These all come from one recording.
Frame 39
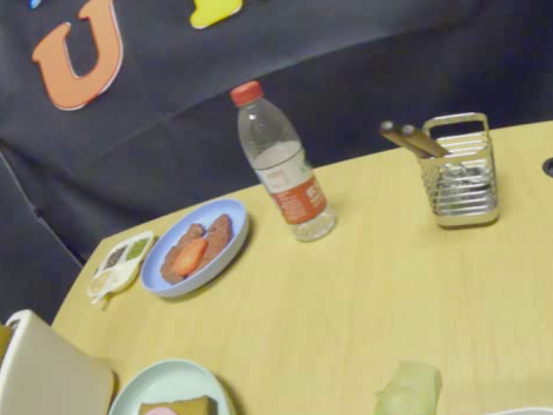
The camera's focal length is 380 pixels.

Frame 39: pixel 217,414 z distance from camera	0.31 meters
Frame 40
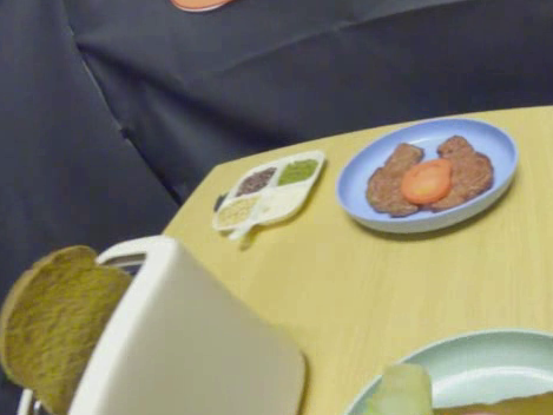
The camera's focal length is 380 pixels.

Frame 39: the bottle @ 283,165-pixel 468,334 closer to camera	pixel 468,334
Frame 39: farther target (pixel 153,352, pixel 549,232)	pixel 153,352
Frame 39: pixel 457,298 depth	0.30 meters
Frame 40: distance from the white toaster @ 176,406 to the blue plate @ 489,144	0.43 meters
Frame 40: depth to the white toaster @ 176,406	0.17 meters
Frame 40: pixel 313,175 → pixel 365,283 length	0.22 meters
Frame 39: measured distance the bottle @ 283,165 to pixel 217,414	0.31 meters
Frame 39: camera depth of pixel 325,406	0.28 meters
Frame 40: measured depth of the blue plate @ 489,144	0.39 meters
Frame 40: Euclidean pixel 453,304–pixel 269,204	0.30 meters
